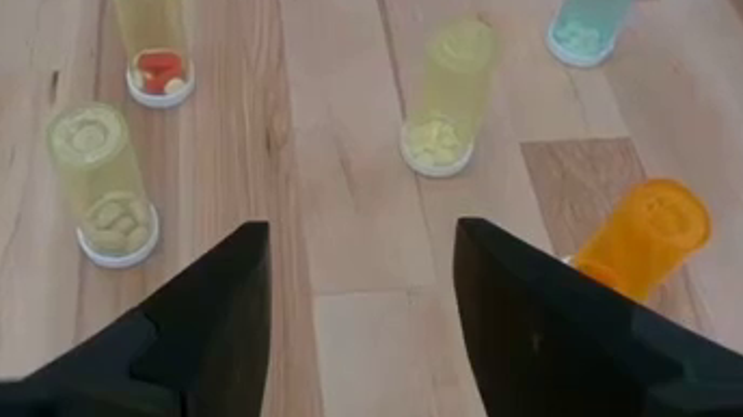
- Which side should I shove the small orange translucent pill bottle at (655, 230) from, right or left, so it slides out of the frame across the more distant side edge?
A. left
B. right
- B
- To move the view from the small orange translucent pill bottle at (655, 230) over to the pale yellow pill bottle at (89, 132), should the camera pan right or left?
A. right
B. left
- B
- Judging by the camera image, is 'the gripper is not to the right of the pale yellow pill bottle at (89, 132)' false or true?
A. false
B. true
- A
